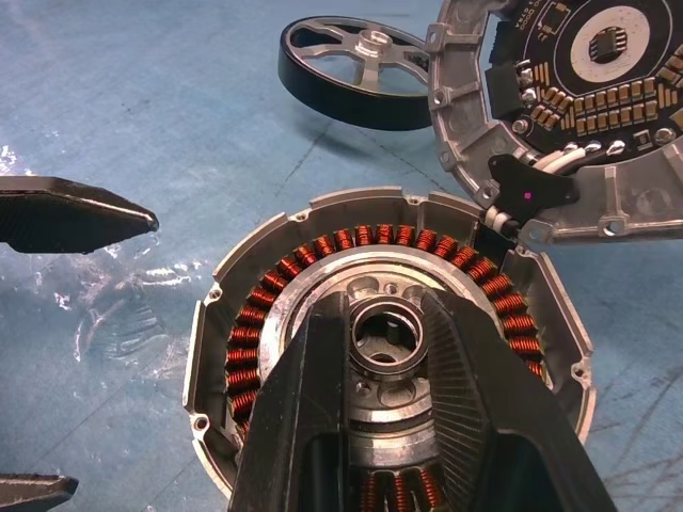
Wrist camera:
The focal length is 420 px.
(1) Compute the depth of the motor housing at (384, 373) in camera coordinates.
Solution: Around 9.9 cm.
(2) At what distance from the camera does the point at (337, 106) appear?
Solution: Around 20.2 cm.
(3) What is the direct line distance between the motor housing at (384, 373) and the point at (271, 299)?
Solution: Around 4.9 cm.
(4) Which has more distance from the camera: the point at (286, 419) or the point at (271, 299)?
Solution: The point at (271, 299).
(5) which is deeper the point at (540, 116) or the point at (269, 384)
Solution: The point at (540, 116).
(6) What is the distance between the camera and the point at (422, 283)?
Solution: Around 12.9 cm.
